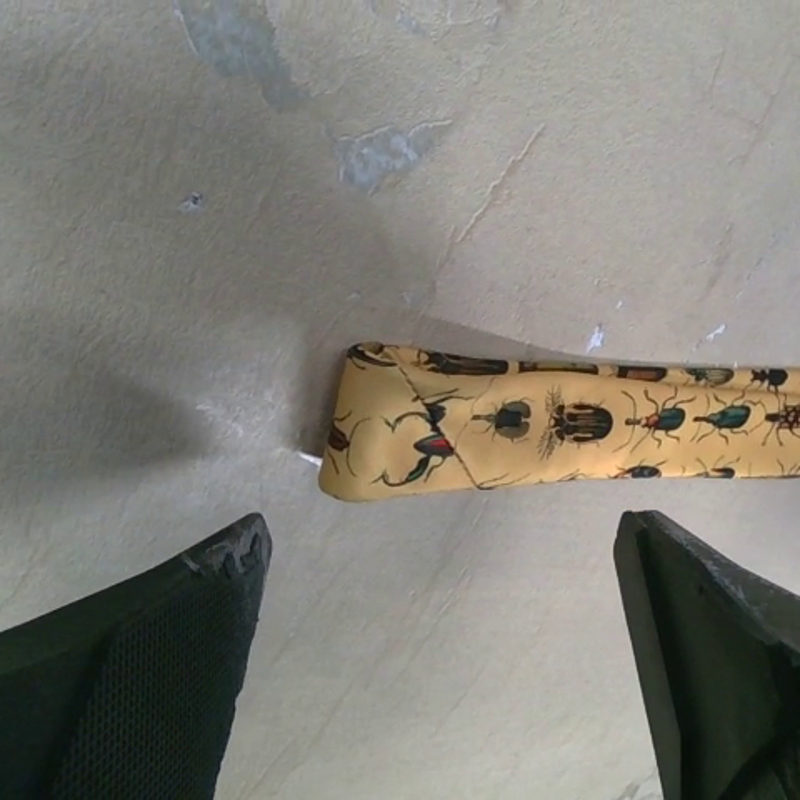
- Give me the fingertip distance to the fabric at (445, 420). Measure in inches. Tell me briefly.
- 1.3 in from the fingertips.
